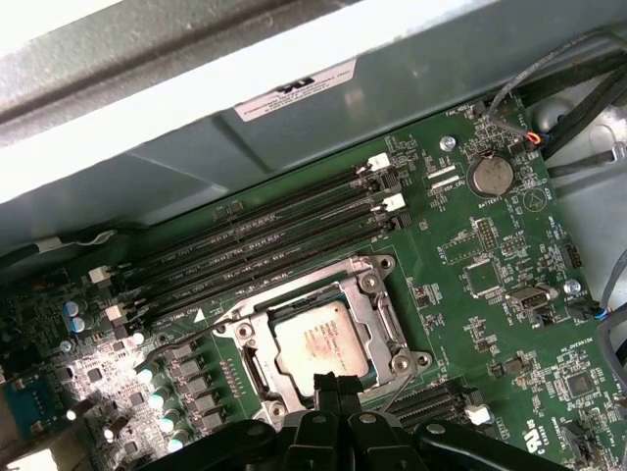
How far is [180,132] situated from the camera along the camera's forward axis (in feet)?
0.307

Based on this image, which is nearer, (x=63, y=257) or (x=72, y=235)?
(x=72, y=235)

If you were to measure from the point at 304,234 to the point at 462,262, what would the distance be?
85mm

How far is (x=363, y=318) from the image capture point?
0.199 meters

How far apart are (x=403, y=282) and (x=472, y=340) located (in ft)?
0.161

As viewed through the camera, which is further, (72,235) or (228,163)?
(72,235)

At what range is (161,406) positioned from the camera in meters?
0.203

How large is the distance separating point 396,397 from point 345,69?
0.174 meters

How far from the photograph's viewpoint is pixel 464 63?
5.23 inches

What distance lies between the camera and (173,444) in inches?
8.09

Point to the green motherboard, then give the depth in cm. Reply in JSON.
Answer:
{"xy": [490, 324], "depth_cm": 20.6}

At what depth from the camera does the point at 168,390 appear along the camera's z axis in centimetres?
20.9

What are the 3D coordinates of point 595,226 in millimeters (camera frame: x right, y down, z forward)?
(159, -8, 217)

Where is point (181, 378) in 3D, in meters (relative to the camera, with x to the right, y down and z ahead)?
(-0.071, 0.074, 0.208)

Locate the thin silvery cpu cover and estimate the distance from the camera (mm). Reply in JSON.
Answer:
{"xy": [364, 294], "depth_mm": 200}

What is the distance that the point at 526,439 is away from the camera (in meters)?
0.209

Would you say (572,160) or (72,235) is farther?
(572,160)

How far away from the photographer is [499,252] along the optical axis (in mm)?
204

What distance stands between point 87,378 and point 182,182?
13.1cm
